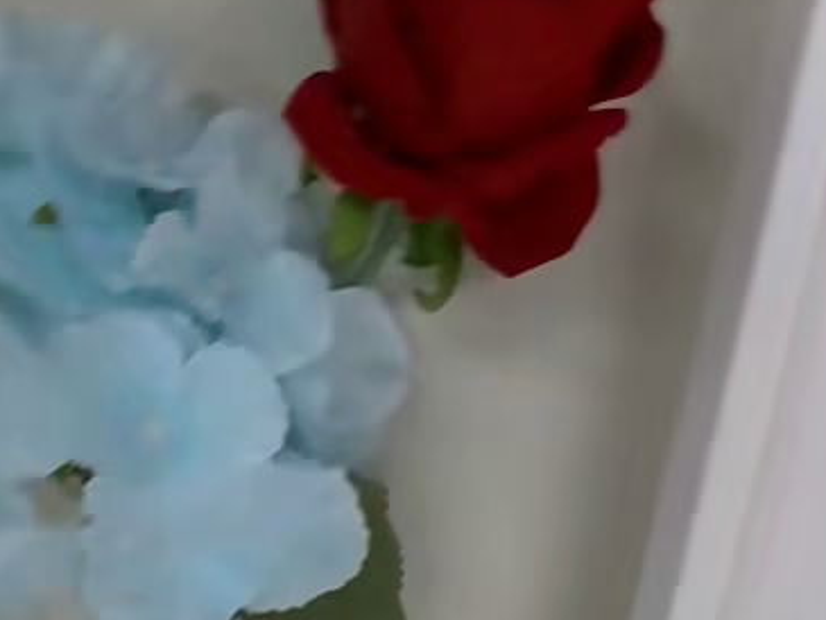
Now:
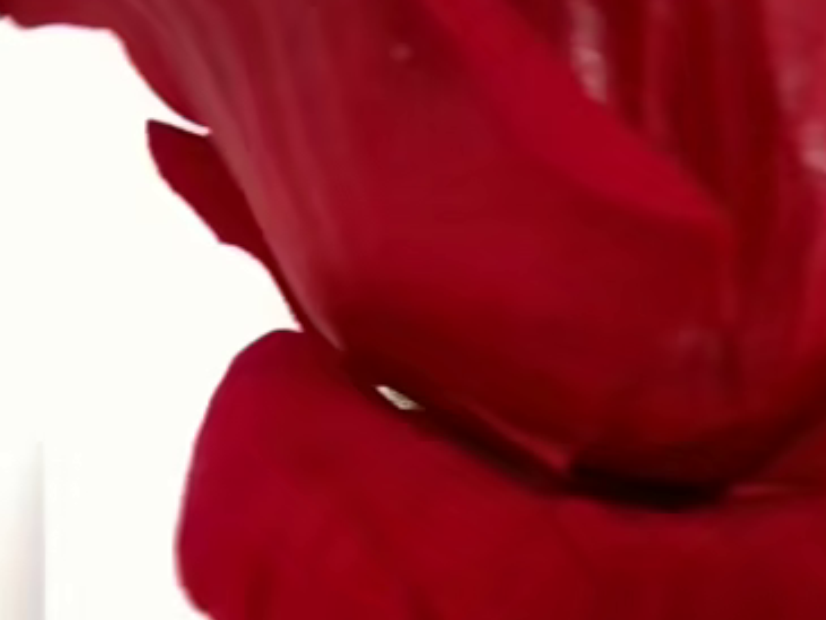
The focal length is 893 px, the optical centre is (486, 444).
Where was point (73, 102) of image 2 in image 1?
out of view
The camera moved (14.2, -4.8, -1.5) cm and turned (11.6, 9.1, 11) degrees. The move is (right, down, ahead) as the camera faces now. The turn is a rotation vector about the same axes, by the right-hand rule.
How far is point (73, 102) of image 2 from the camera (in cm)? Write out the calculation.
Same point in image 1: out of view, so can't triangulate
Depth by eye ≈ 26.8 cm
